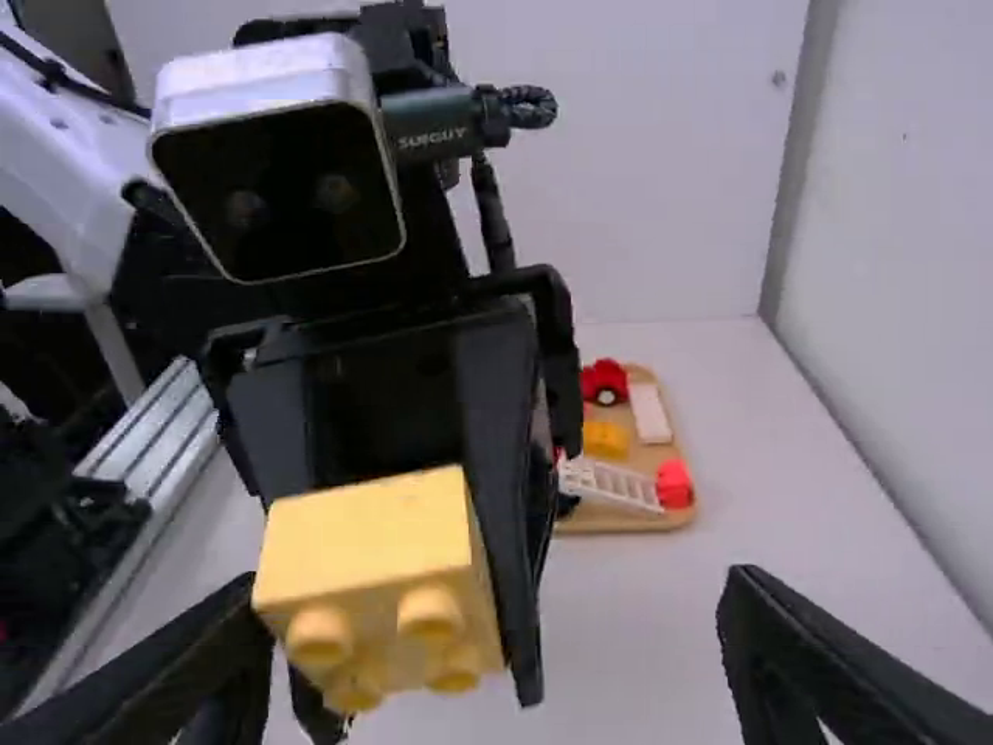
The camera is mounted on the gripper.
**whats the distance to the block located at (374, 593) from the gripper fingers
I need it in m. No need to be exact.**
About 0.02 m.

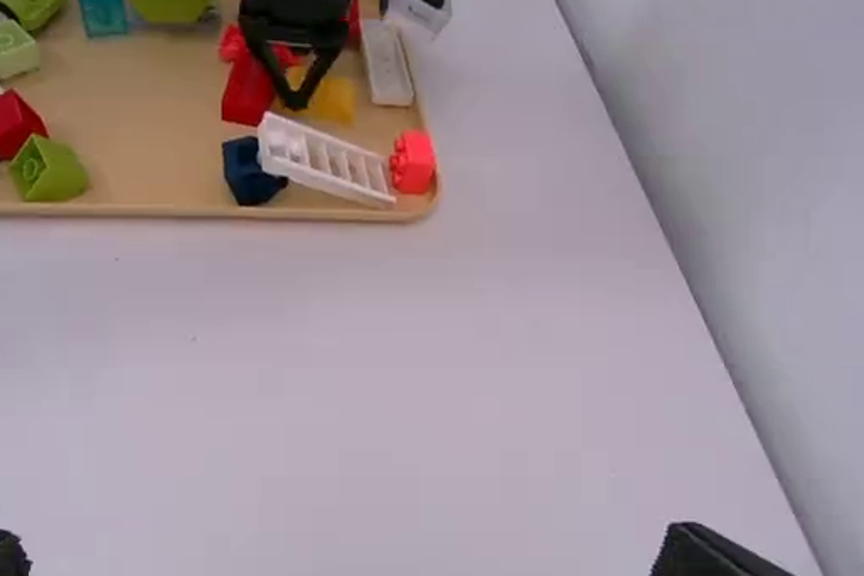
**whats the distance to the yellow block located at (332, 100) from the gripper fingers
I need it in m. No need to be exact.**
About 0.45 m.

